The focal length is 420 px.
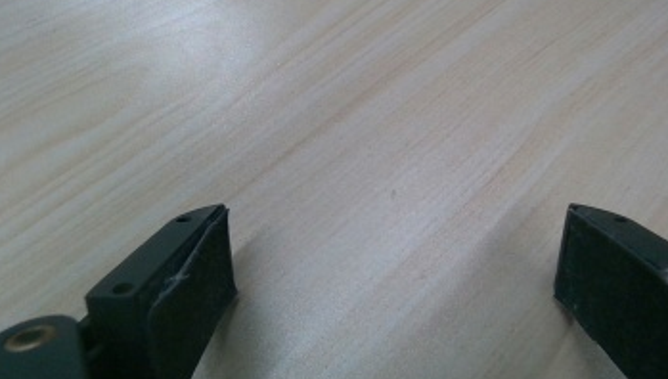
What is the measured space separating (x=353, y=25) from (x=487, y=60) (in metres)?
0.049

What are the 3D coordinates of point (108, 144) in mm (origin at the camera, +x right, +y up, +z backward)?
(-69, 14, -131)

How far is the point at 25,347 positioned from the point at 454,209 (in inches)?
3.78

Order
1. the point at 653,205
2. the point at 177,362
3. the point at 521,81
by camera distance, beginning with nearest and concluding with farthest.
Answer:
the point at 177,362 → the point at 653,205 → the point at 521,81

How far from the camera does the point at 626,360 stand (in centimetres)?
6.9

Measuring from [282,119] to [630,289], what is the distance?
10.1cm

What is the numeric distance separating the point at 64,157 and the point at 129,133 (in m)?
0.020

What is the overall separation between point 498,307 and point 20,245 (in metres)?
0.128

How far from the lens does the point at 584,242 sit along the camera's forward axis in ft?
0.258

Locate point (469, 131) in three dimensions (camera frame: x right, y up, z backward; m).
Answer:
(0.042, 0.018, -0.127)

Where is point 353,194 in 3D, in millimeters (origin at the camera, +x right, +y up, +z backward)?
(6, -1, -118)

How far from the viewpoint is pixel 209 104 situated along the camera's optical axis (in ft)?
0.450

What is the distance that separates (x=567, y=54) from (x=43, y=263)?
0.173 meters

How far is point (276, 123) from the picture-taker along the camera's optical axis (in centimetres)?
13.2

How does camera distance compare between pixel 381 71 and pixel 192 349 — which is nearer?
pixel 192 349

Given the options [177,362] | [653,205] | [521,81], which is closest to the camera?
[177,362]

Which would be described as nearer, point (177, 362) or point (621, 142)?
point (177, 362)

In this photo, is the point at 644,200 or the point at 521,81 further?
the point at 521,81

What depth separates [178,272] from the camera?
0.071 m

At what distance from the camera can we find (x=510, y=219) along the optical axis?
0.112 m

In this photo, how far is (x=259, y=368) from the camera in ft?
0.321

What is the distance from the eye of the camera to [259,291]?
0.107 m

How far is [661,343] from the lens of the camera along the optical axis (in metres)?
0.061
